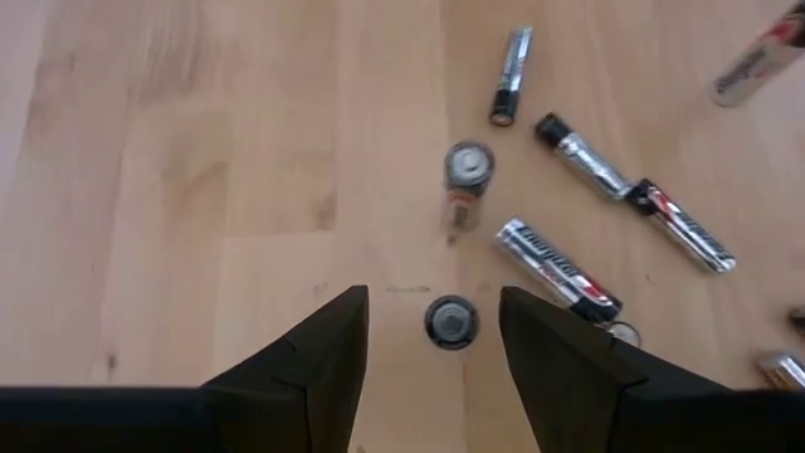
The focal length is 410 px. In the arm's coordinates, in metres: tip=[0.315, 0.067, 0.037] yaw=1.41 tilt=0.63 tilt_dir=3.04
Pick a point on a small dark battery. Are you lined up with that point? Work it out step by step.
Small dark battery: at (507, 95)
Spot straight below the gripper: (440, 312)
Error right in the picture ≈ 0.028 m
Error up in the picture ≈ 0.083 m
Picture right, in the arm's axes = (cos(yaw), sin(yaw)) = (cos(1.41), sin(1.41)) = (0.160, 0.987)
Picture up, in the arm's axes = (-sin(yaw), cos(yaw)) = (-0.987, 0.160)
Move = error right × picture right + error up × picture up = 0.028 × (0.160, 0.987) + 0.083 × (-0.987, 0.160) = (-0.077, 0.041) m
Target = tip + move = (0.315, 0.067) + (-0.077, 0.041) = (0.238, 0.108) m
Length of the move = √((-0.077)² + 0.041²) = 0.087 m
Lined up (within 0.02 m)? 0.087 ≥ 0.02, so no
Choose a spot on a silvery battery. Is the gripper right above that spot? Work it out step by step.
Silvery battery: at (777, 45)
Spot straight below the gripper: (440, 312)
Error right in the picture ≈ 0.112 m
Error up in the picture ≈ 0.083 m
Picture right, in the arm's axes = (cos(yaw), sin(yaw)) = (cos(1.41), sin(1.41)) = (0.160, 0.987)
Picture up, in the arm's axes = (-sin(yaw), cos(yaw)) = (-0.987, 0.160)
Move = error right × picture right + error up × picture up = 0.112 × (0.160, 0.987) + 0.083 × (-0.987, 0.160) = (-0.064, 0.124) m
Target = tip + move = (0.315, 0.067) + (-0.064, 0.124) = (0.251, 0.191) m
Length of the move = √((-0.064)² + 0.124²) = 0.140 m
Lined up (within 0.02 m)? 0.140 ≥ 0.02, so no
